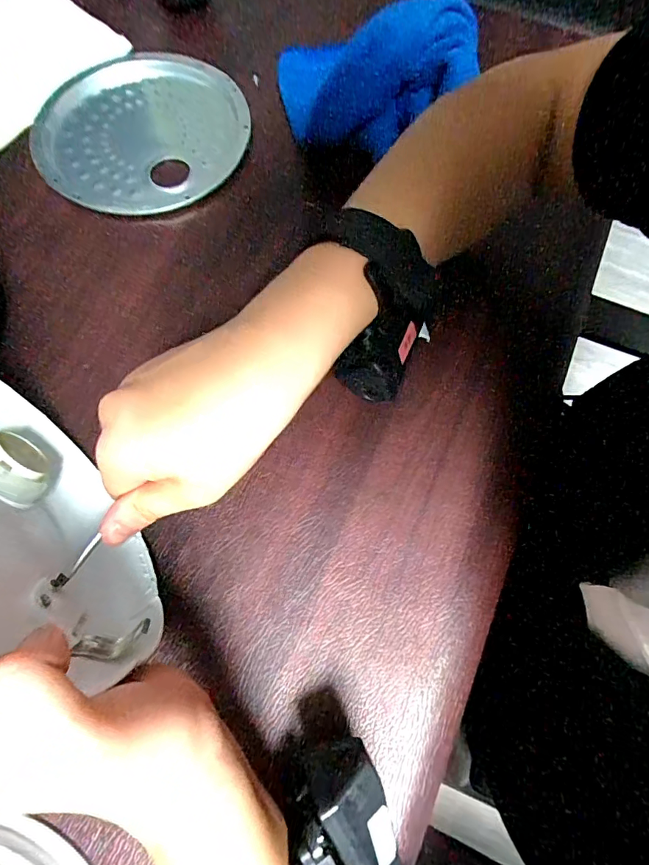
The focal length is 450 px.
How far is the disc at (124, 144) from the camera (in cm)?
40.0
